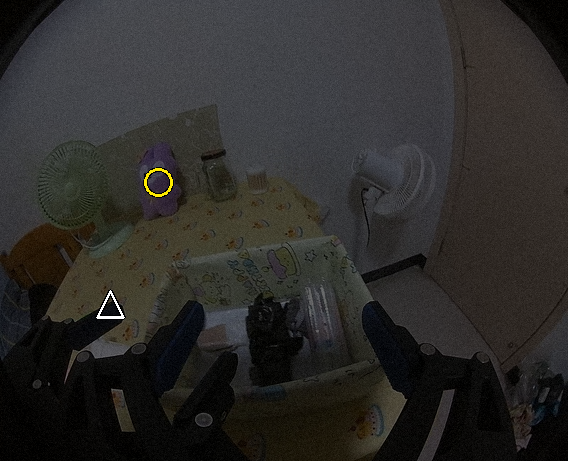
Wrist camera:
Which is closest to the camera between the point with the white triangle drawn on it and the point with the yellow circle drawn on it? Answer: The point with the white triangle drawn on it
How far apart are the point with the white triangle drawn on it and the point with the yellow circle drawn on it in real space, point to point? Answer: 20.2 in
